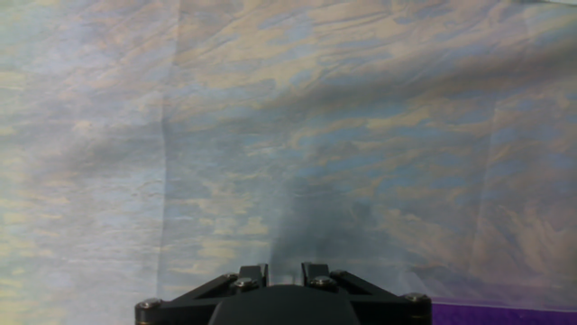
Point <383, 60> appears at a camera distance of 9.9 in.
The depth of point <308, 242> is 10.6 in.
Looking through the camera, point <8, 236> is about 10.5 in away.
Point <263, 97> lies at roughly 10.0 in from the camera.
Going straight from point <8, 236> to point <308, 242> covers 7.7 in.
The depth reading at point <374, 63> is 10.0 in.
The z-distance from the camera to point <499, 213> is 10.6 in.
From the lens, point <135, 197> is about 10.4 in away.
